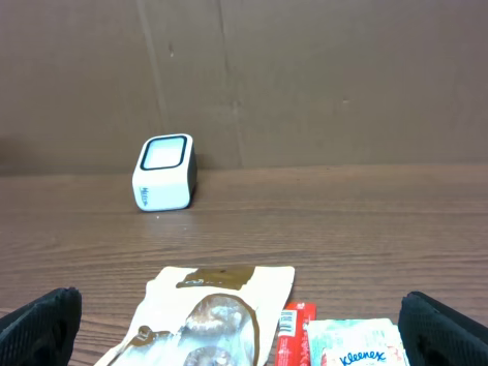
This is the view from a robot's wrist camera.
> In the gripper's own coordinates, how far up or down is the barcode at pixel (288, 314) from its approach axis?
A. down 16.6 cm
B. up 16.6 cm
A
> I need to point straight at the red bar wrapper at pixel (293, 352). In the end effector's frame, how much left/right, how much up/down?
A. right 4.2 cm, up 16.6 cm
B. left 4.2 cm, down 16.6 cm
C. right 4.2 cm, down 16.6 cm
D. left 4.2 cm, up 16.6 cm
C
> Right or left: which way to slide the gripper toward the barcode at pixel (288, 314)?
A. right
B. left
A
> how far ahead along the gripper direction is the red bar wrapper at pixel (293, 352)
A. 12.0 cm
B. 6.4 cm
A
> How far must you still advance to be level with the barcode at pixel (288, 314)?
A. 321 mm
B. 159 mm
B
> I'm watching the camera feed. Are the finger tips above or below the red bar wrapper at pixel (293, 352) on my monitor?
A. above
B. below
A
